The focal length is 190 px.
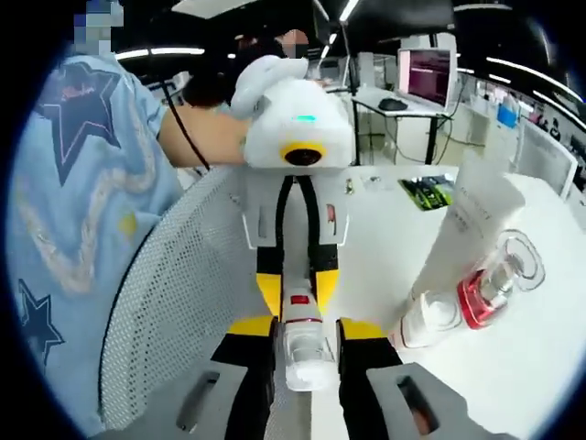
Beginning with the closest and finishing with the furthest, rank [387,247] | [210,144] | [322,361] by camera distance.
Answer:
1. [322,361]
2. [210,144]
3. [387,247]

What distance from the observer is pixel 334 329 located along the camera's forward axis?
199 millimetres

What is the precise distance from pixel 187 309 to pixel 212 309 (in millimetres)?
34

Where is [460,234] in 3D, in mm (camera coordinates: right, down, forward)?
(109, 3, 104)

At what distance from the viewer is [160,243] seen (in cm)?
13.6

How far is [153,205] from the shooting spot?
145mm

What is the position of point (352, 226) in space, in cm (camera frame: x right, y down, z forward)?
(7.7, -0.4, 31.3)

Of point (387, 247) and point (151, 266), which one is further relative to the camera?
point (387, 247)

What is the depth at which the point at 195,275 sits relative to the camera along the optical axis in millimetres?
169

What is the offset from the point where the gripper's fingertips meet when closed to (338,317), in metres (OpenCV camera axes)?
(0.028, 0.049, 0.082)

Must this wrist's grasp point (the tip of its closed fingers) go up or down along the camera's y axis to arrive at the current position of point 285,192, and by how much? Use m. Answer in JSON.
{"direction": "up", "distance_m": 0.086}

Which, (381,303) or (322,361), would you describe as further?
(381,303)

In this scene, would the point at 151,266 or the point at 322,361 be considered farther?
the point at 151,266

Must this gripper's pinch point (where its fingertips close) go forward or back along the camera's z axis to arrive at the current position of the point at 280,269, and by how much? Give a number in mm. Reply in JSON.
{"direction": "forward", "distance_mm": 27}

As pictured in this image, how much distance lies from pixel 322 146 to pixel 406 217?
0.878 ft

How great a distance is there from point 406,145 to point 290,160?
78.18 inches

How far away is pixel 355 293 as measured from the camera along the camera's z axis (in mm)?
228

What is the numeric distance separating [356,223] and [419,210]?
131 millimetres

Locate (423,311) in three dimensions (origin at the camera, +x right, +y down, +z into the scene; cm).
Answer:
(7.0, 4.9, 9.2)

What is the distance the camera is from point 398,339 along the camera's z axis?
0.121 metres

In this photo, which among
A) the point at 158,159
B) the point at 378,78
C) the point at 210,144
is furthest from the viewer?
the point at 378,78

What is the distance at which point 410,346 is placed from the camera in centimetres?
10.4

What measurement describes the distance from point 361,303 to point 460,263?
0.137m

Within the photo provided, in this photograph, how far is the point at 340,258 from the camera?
0.889ft

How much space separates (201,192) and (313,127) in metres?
0.155

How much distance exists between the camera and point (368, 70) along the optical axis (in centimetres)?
305.9

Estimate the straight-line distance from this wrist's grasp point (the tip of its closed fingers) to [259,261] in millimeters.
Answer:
62
